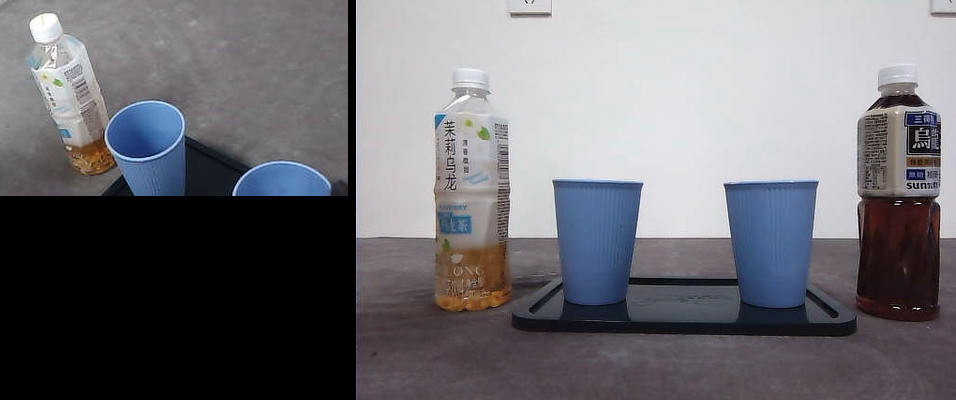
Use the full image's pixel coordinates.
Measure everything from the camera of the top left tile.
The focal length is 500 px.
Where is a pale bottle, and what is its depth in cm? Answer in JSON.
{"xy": [67, 97], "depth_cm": 53.7}
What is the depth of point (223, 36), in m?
0.774
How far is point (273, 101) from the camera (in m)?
0.650
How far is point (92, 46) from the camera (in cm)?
81.9
